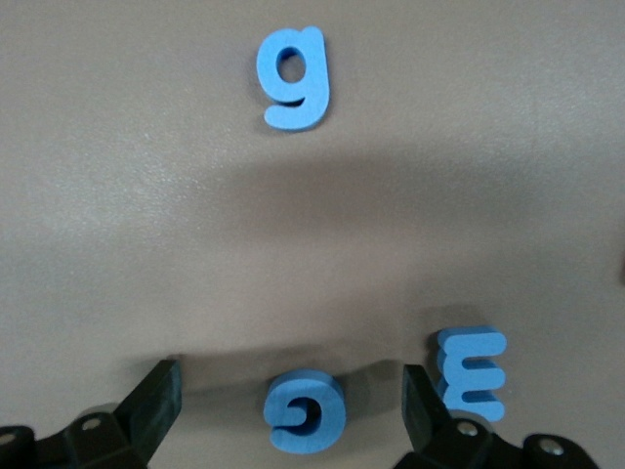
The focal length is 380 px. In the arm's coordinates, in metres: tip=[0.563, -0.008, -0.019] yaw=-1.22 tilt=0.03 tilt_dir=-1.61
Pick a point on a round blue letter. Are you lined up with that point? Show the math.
Round blue letter: pixel (306, 412)
Where the gripper would land: (291, 381)
Gap right in the image ≈ 0.006 m
Gap up in the image ≈ -0.003 m
Image right, in the arm's axes = (cos(yaw), sin(yaw)) = (cos(-1.22), sin(-1.22)) = (0.344, -0.939)
Image up, in the arm's axes = (-sin(yaw), cos(yaw)) = (0.939, 0.344)
Move = gap right × image right + gap up × image up = 0.006 × (0.344, -0.939) + (-0.003) × (0.939, 0.344) = (-0.001, -0.007) m
Target = tip + move = (0.563, -0.008) + (-0.001, -0.007) = (0.562, -0.015) m
Length of the move = √((-0.001)² + (-0.007)²) = 0.007 m
Lined up (within 0.02 m)? 0.007 < 0.02, so yes
